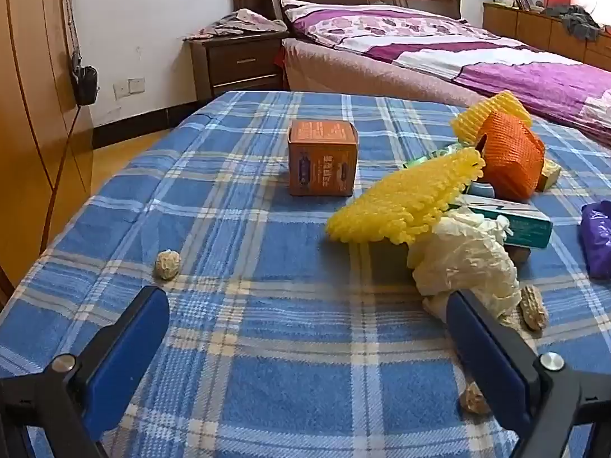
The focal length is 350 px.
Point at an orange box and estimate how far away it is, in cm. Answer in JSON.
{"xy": [321, 146], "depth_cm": 23.7}
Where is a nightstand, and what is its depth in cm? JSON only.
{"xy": [224, 63], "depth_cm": 156.3}
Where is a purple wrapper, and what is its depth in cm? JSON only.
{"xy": [601, 245], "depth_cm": 17.3}
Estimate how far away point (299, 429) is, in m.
0.114
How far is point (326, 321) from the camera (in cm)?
16.3
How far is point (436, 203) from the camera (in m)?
0.160
